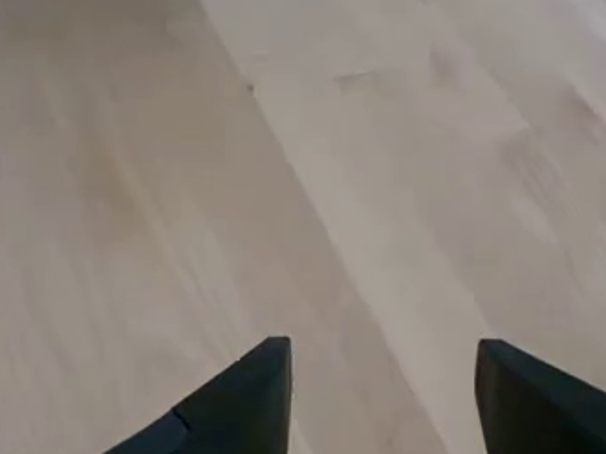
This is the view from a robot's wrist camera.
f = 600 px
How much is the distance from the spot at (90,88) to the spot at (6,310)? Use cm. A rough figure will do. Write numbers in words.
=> twelve centimetres
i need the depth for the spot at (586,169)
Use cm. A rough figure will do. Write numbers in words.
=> thirty-one centimetres
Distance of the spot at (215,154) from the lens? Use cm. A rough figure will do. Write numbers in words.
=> twenty-eight centimetres
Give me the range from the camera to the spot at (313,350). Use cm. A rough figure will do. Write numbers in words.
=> twenty-four centimetres
